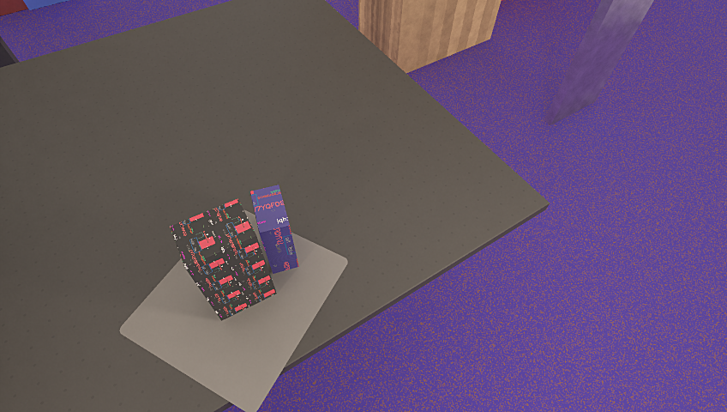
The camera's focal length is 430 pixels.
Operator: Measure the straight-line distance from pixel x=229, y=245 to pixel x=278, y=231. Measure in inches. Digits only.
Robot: 4.5
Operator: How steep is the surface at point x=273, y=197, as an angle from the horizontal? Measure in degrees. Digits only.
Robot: 0
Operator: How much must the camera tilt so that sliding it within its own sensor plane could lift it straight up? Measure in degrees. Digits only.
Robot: 54
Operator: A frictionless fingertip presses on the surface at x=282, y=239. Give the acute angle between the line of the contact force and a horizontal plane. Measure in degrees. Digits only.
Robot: 0
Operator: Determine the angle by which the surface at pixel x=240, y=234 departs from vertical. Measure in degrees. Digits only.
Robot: 90
